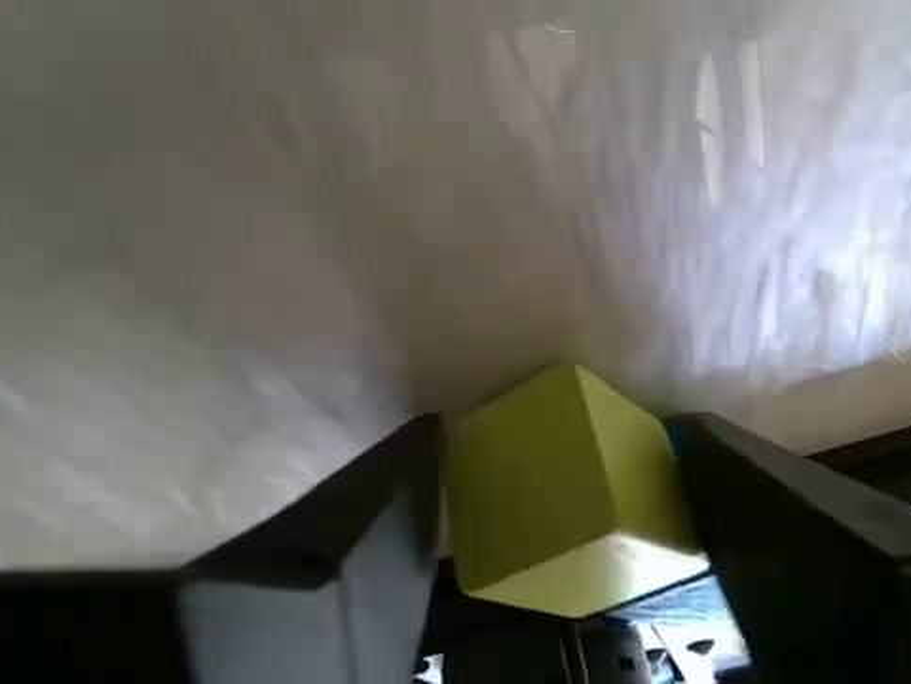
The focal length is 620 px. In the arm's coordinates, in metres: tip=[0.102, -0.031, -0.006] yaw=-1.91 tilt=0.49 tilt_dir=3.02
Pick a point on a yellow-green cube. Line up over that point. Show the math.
Yellow-green cube: pixel (555, 487)
Spot straight below the gripper: (557, 449)
Offset right in the image ≈ -0.003 m
Offset up in the image ≈ 0.013 m (as if seen from straight overhead; perspective puts the point's pixel below the landing spot)
Image right, in the arm's axes = (cos(yaw), sin(yaw)) = (cos(-1.91), sin(-1.91)) = (-0.333, -0.943)
Image up, in the arm's axes = (-sin(yaw), cos(yaw)) = (0.943, -0.333)
Move = offset right · image right + offset up · image up = -0.003 · (-0.333, -0.943) + 0.013 · (0.943, -0.333) = (0.013, -0.002) m
Target = tip + move = (0.102, -0.031) + (0.013, -0.002) = (0.115, -0.033) m
Distance to move = √(0.013² + (-0.002)²) = 0.013 m
Already lined up (within 0.02 m)? 0.013 < 0.02, so yes
